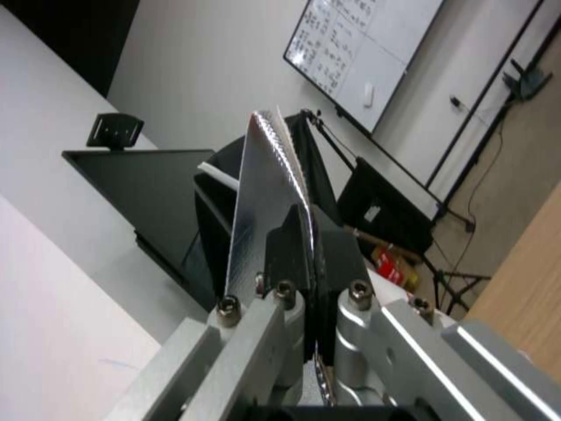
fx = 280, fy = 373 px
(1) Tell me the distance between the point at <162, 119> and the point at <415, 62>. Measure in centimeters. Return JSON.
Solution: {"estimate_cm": 241.4}
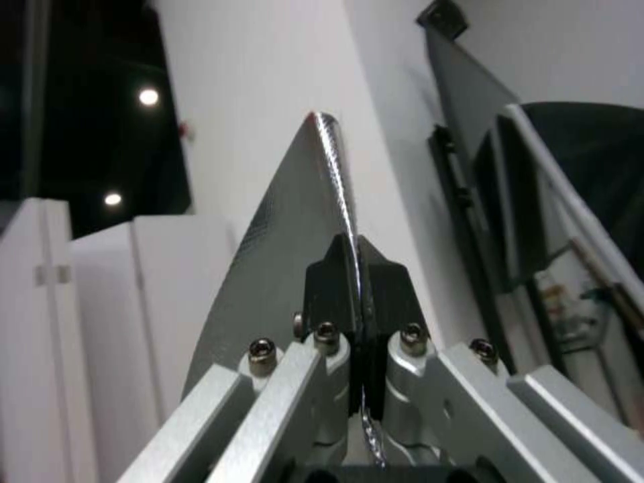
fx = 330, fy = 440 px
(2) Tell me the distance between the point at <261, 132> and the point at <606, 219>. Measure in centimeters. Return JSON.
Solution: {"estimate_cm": 125.0}
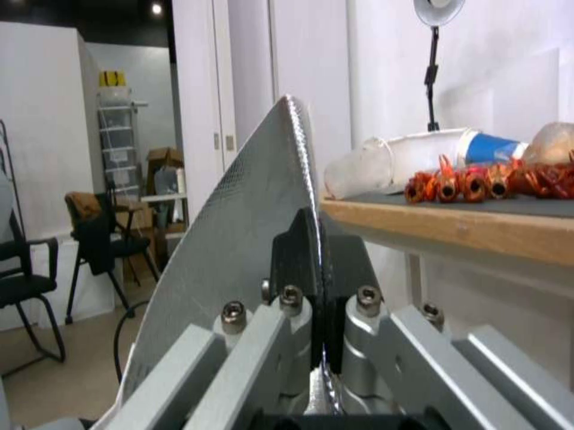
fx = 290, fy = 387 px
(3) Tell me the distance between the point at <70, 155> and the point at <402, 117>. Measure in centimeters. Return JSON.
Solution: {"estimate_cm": 317.1}
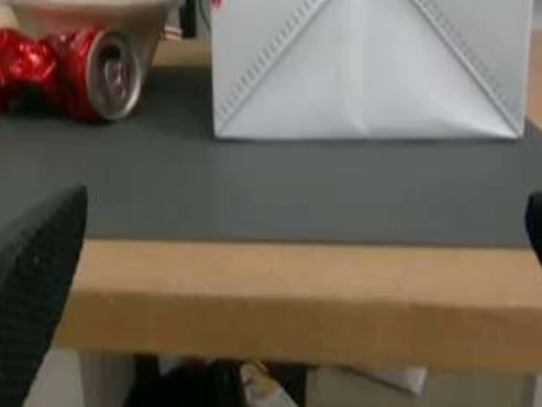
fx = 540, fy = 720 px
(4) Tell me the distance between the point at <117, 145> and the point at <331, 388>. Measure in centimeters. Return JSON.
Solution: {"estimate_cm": 117.0}
